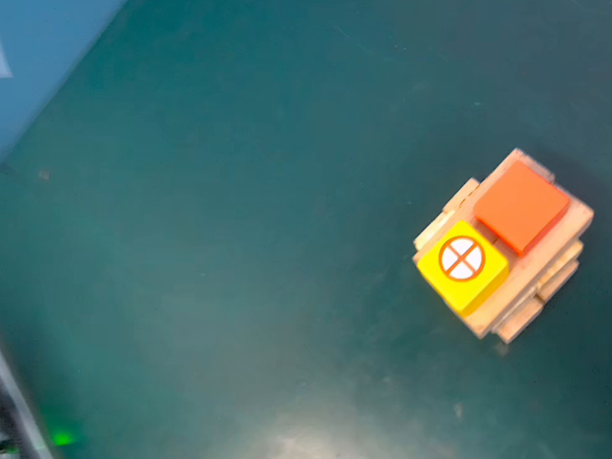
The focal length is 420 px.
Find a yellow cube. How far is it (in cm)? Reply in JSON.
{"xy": [463, 265], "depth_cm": 18.9}
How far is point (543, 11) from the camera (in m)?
0.28
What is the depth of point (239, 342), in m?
0.29
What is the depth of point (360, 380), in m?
0.26
